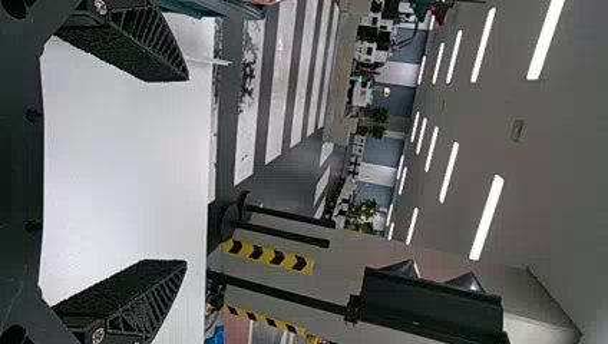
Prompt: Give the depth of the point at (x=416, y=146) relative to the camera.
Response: 11.17 metres

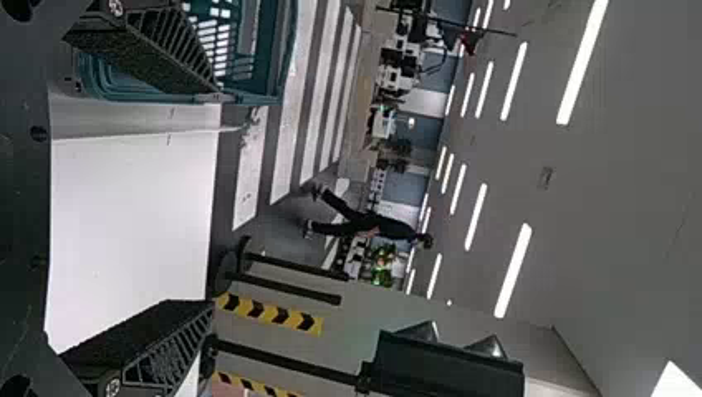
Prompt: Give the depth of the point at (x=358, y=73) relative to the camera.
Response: 6.53 metres

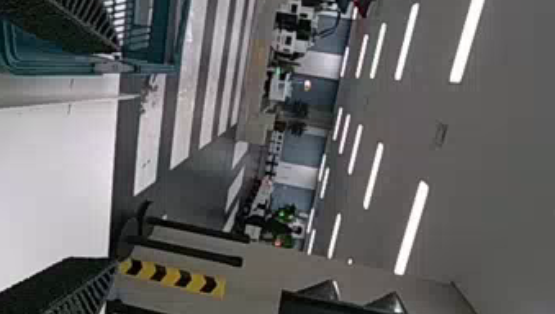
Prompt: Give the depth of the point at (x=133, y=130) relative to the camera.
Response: 2.37 metres

